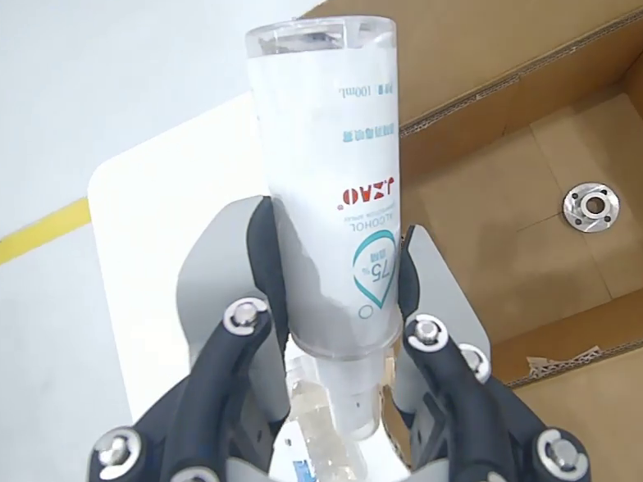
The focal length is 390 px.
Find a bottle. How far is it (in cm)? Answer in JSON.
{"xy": [323, 145], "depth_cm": 9.7}
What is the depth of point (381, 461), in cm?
47.6
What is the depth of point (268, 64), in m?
0.093
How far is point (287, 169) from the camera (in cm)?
10.3
